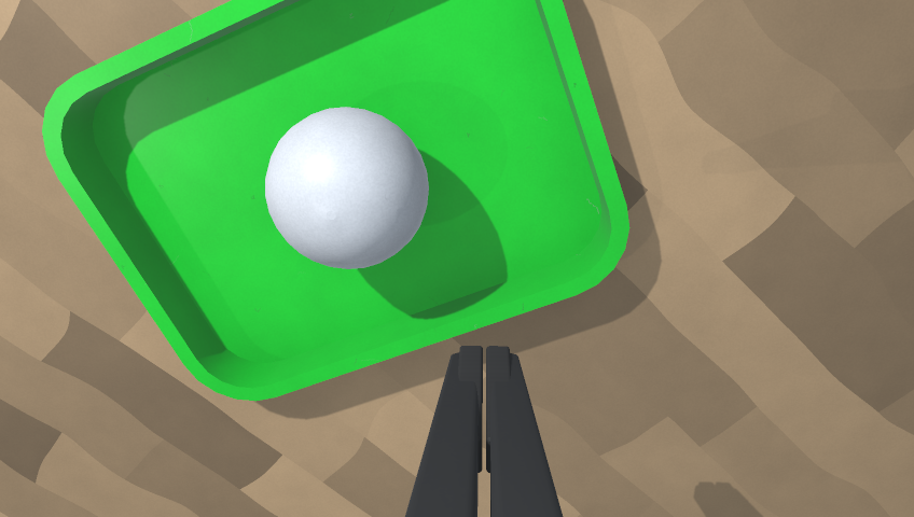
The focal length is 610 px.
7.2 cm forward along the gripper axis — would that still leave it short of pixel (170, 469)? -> Yes.
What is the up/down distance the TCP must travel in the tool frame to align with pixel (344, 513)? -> Down: 16.9 cm.
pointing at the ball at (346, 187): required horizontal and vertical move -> Left: 4.3 cm, up: 2.5 cm.
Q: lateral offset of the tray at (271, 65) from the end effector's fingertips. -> Left: 8.1 cm.
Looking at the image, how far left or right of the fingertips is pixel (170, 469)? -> Left: 15.8 cm.
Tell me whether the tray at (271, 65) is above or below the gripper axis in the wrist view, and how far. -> Up: 5.6 cm.
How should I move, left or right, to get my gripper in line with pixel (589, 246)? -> Right.
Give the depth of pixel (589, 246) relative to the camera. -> About 25.0 cm.
